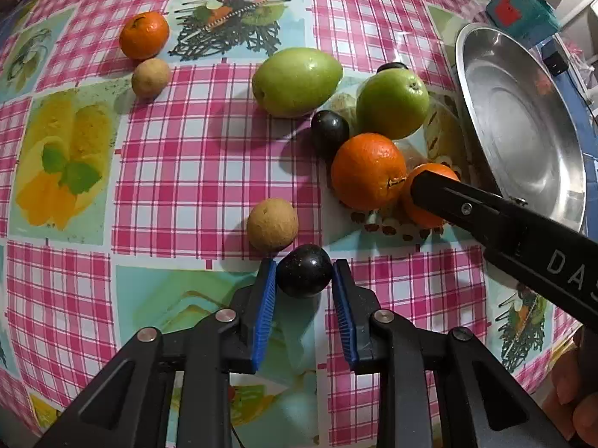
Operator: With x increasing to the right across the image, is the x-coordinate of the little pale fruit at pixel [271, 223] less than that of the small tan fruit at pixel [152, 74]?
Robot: no
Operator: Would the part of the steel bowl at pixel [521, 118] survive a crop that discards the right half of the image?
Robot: no
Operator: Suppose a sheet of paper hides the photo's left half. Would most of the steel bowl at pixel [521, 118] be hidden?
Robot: no
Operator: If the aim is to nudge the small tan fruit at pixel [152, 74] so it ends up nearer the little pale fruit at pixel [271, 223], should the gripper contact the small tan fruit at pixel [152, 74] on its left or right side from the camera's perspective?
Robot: left
